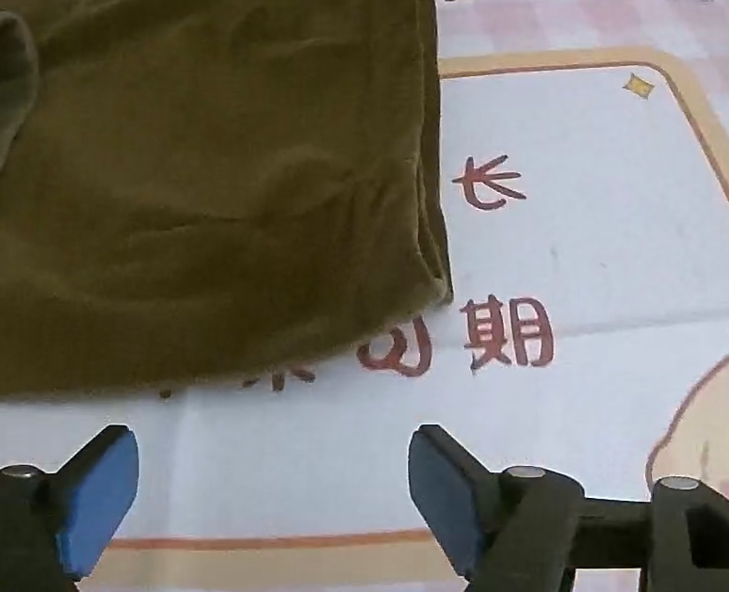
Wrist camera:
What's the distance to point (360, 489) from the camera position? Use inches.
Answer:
That's 7.7 in.
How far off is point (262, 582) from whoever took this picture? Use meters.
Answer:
About 0.181 m.
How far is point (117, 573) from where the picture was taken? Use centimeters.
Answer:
18.4 cm or so.
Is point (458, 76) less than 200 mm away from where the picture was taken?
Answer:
Nope.
